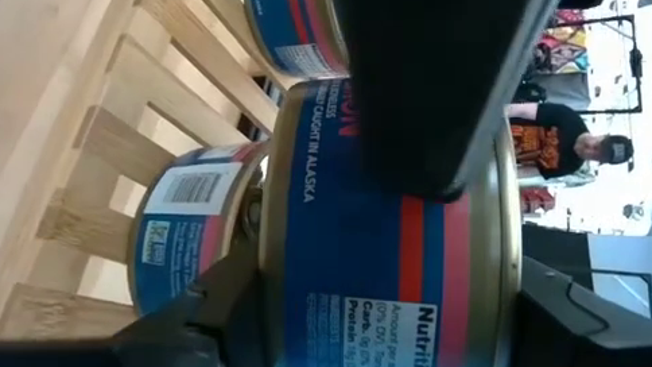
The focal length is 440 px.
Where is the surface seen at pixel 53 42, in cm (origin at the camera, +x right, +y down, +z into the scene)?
(-18.3, -9.5, 28.6)

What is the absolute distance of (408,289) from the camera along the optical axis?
0.076 meters

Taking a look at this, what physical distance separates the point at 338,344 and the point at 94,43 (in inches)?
5.16

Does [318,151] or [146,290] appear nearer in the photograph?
[318,151]

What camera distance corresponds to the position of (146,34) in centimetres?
15.1

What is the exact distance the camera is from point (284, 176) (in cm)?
8.2

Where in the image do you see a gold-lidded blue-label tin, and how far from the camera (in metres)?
(384, 244), 0.076 metres

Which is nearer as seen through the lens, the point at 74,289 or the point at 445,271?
the point at 445,271

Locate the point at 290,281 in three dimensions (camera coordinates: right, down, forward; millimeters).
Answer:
(-7, 18, 80)

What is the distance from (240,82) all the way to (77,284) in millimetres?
109

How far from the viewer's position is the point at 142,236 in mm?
141

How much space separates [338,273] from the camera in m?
0.078

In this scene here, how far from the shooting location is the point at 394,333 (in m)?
0.077

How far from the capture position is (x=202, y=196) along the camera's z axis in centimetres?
13.8

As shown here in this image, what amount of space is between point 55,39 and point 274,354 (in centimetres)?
29.5

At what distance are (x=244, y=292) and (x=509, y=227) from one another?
0.046 metres

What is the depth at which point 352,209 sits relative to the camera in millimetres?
78

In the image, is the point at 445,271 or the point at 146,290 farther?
the point at 146,290
